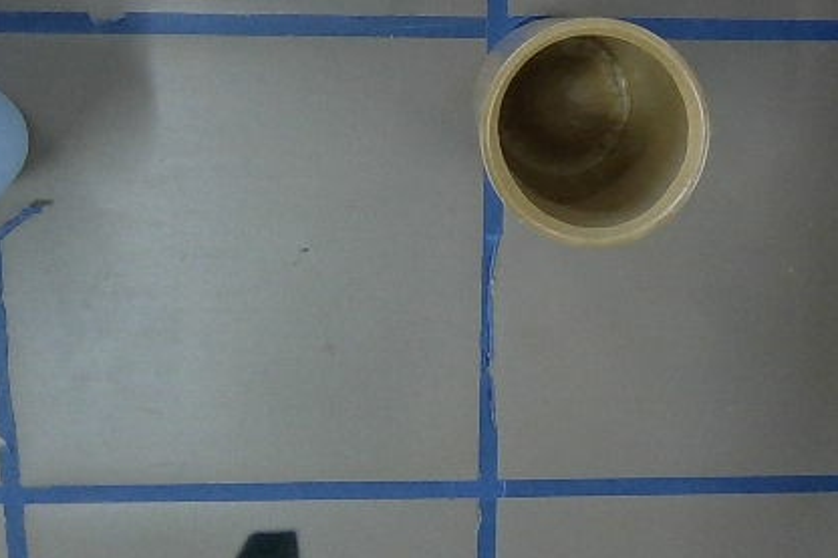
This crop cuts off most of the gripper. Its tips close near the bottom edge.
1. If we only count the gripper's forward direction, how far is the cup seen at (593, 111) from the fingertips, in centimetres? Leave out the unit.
29.4
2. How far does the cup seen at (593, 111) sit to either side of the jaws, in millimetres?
right by 27
